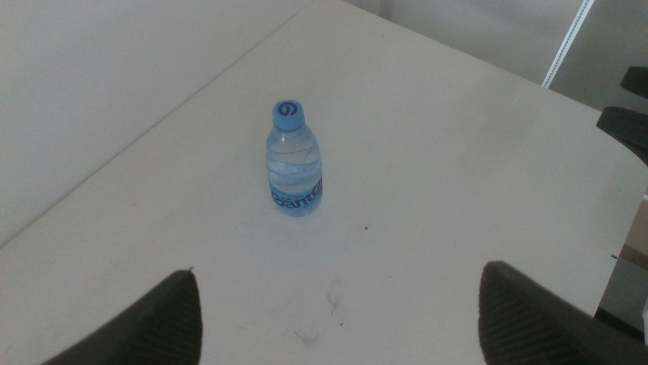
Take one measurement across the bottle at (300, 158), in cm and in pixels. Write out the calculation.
Real size ≈ 6.3 cm
Opposite edges: (266, 158), (320, 158)
Apparent size = 320 − 266 = 54 px
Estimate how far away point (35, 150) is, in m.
0.542
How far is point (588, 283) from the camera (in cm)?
52.4
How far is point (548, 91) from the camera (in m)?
0.697
